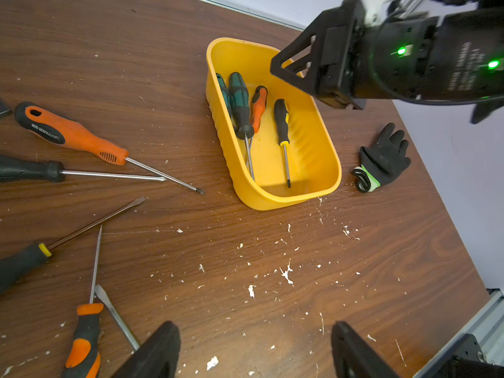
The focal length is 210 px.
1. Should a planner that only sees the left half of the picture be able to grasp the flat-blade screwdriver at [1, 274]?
yes
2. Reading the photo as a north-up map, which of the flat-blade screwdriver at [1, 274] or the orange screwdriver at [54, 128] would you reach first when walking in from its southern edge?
the flat-blade screwdriver
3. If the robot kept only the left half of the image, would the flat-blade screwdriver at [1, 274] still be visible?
yes
